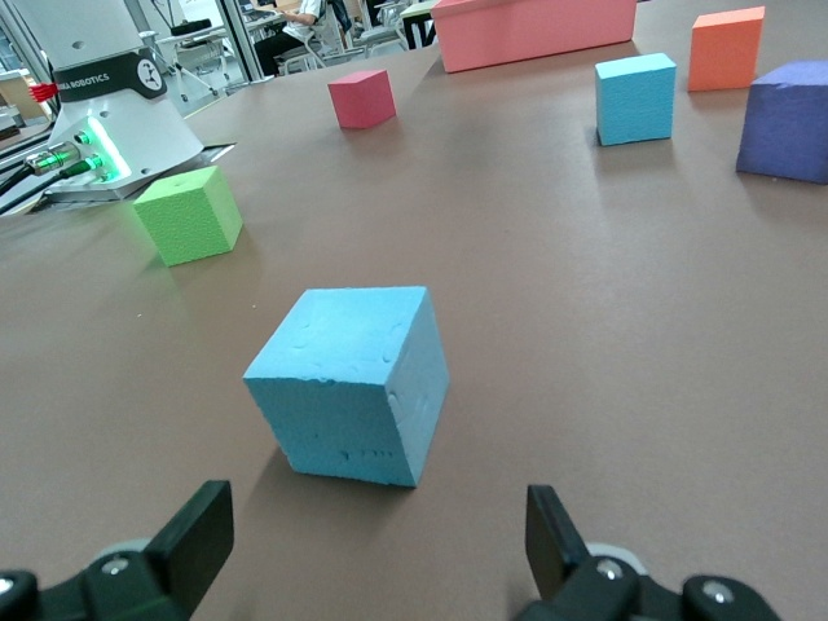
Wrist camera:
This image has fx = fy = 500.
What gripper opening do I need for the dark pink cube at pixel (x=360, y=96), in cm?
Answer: 8.2 cm
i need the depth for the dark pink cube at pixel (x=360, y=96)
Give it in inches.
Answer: 26.4 in
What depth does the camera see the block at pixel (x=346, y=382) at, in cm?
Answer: 17.9 cm
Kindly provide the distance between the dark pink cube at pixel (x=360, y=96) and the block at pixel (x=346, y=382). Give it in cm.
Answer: 58.7 cm
